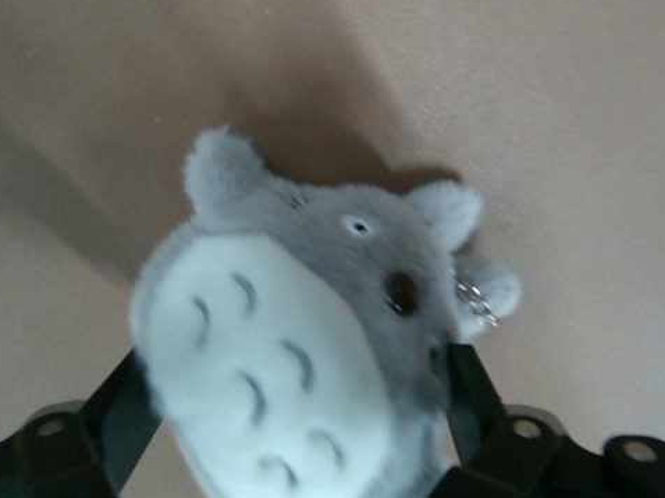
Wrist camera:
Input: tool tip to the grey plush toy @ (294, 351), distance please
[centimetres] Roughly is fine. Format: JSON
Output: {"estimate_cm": 5}
